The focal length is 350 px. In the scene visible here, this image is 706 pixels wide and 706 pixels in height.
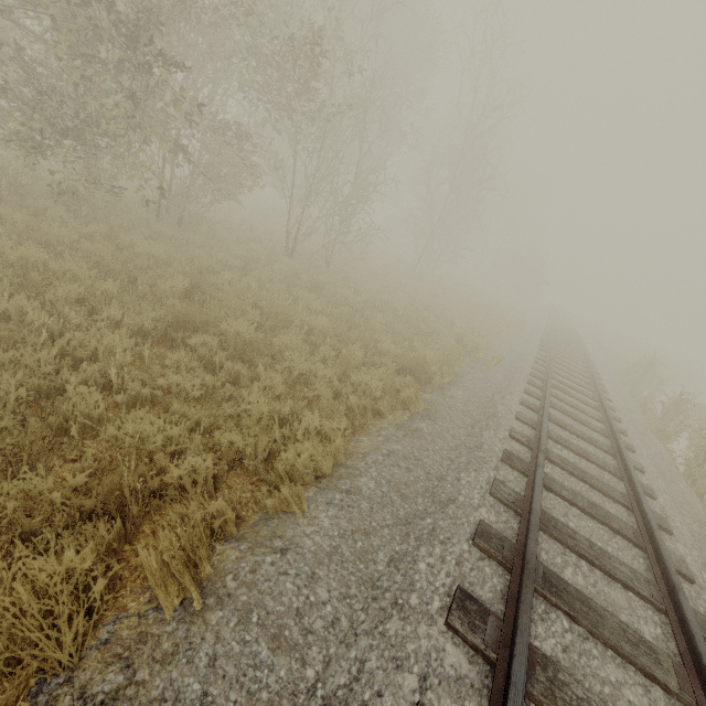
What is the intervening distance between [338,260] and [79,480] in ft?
47.9

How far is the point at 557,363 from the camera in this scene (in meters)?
13.4

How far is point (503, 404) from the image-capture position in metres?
7.46

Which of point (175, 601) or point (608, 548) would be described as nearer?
point (175, 601)

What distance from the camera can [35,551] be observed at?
8.30 ft

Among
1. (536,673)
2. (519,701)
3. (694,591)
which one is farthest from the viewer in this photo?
(694,591)

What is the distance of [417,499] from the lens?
4047mm

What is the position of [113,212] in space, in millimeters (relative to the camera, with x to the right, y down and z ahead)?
(-7238, -4243, 10648)

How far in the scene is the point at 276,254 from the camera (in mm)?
12336

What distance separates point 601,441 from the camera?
7.41 metres

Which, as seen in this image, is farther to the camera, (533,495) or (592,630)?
(533,495)

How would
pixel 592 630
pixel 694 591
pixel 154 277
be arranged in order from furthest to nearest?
pixel 154 277
pixel 694 591
pixel 592 630

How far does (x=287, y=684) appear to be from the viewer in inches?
84.7

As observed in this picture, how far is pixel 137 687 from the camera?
192 cm

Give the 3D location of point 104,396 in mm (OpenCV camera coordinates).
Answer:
(-3111, 545, 4414)

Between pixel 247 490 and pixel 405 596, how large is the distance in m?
1.96

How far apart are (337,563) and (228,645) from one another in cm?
100

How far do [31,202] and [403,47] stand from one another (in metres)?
25.6

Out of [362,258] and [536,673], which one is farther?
[362,258]

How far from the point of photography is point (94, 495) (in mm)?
2773

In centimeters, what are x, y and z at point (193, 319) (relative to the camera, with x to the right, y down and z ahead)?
(-265, -56, 586)

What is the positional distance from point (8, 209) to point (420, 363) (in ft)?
29.6

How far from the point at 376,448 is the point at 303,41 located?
8.98 m
